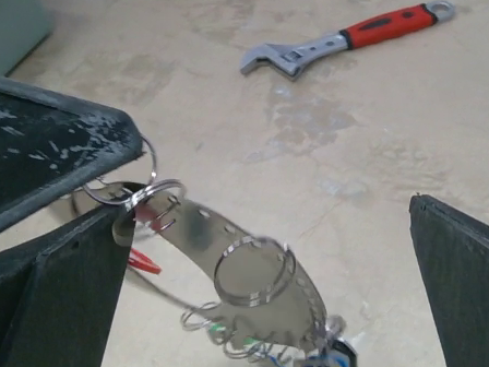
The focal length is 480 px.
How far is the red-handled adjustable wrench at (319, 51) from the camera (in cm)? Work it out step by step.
True span ≈ 25.0 cm
Endpoints: (242, 71), (451, 18)
Span in pixels = √((451 - 242)² + (71 - 18)²) = 216 px
Distance = focal length · true span / span in pixels = 480 · 25.0 / 216 = 55.6 cm
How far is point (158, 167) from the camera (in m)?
0.471
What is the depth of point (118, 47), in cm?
61.8
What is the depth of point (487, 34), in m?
0.524
